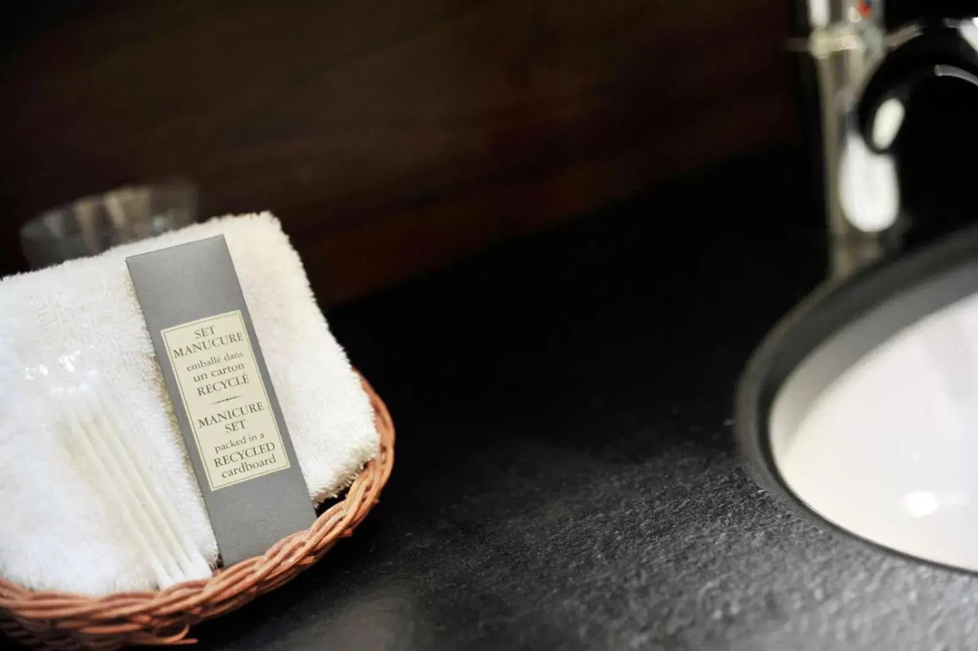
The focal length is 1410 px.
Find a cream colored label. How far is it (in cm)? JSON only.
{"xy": [226, 400], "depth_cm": 45.1}
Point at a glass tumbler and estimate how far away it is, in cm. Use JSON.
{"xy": [107, 222], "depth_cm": 57.5}
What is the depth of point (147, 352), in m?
0.446
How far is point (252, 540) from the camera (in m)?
0.447
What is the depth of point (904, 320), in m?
0.593
